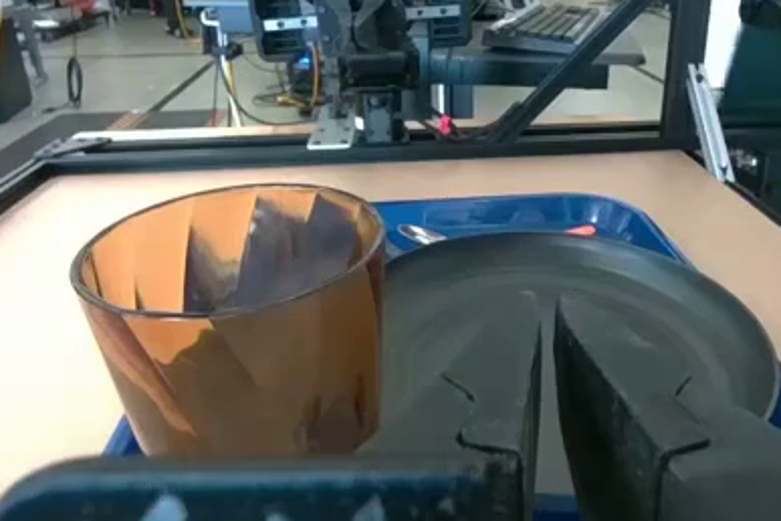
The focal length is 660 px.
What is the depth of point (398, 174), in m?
0.81
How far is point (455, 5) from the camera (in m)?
0.65
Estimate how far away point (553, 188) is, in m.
0.76
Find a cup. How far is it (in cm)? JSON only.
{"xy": [229, 281], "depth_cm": 24.3}
